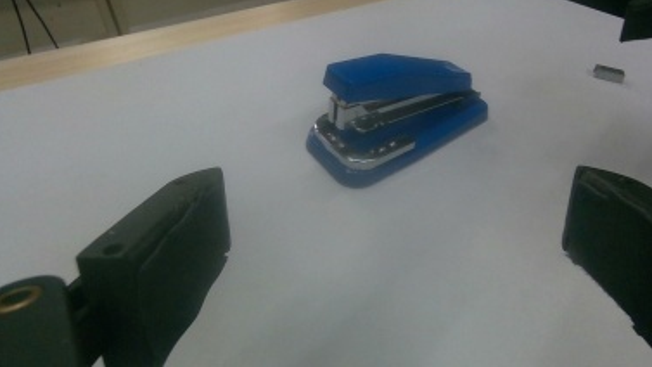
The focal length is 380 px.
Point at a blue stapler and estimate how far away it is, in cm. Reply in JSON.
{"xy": [405, 103], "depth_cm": 23.7}
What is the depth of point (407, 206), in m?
0.211
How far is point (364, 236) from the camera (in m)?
0.194
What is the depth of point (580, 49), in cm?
38.8
